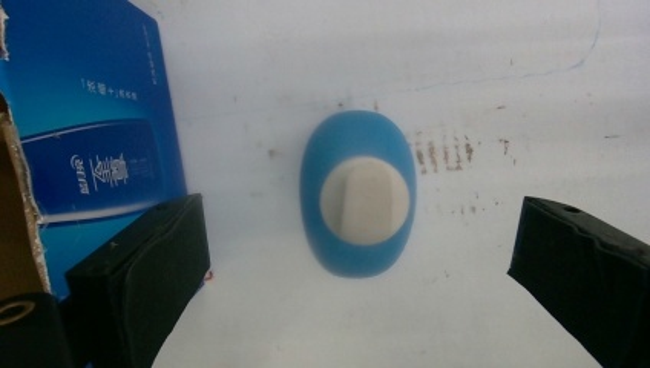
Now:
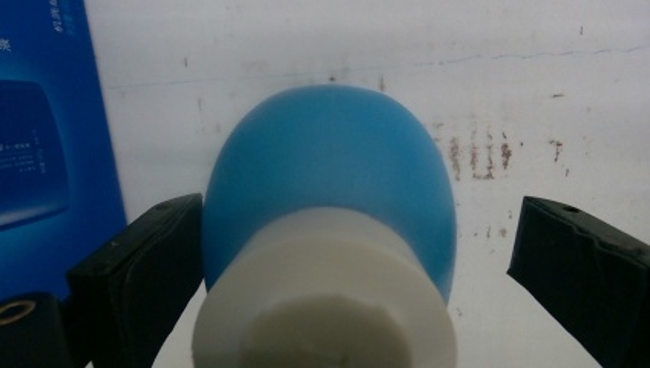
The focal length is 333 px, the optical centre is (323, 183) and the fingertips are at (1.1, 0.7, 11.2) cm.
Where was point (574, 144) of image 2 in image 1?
[517, 141]
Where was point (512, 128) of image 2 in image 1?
[471, 131]
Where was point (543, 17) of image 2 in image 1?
[484, 54]
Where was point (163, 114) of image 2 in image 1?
[219, 137]
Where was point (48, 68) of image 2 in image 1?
[150, 108]
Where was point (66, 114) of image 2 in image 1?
[160, 139]
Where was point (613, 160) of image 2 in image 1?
[546, 150]
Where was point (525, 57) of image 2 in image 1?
[475, 82]
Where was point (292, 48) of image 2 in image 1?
[311, 85]
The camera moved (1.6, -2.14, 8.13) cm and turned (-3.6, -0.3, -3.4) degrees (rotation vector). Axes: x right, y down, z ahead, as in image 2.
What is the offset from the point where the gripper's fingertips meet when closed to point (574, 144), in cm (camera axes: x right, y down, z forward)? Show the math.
Same point in image 1: (517, 141)
Lens distortion: small
Corrected for the turn = (517, 141) rotated by (3.6, 0.3, 3.4) degrees = (524, 131)
Shift in x = 524 - 574 = -50 px
Pixels from centre = 524 - 323 = 201 px
Depth = (focal length * move right - pixels from centre * move ahead) / shift = (333 * 1.6 - 201 * 8.13) / (-50) = (532.8 - 1634.13) / (-50) = -1101.33 / (-50) = 22.0 cm
Right of the camera ≈ 16.8 cm
Down from the camera ≈ -2.6 cm
From the fingertips = (right, down, depth) - fingertips = (16.8, -2.6, 22.0) - (1.1, 0.7, 11.2) = (15.7, -3.3, 10.8) cm
Between the fingers? no
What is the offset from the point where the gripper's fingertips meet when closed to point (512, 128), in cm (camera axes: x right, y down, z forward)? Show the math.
Same point in image 1: (471, 131)
Lens distortion: small
Corrected for the turn = (471, 131) rotated by (3.6, 0.3, 3.4) degrees = (478, 118)
Shift in x = 478 - 512 = -34 px
Pixels from centre = 478 - 323 = 155 px
Depth = (focal length * move right - pixels from centre * move ahead) / shift = (333 * 1.6 - 155 * 8.13) / (-34) = (532.8 - 1260.15) / (-34) = -727.35 / (-34) = 21.4 cm
Right of the camera ≈ 12.3 cm
Down from the camera ≈ -3.6 cm
From the fingertips = (right, down, depth) - fingertips = (12.3, -3.6, 21.4) - (1.1, 0.7, 11.2) = (11.2, -4.3, 10.2) cm
Between the fingers? no
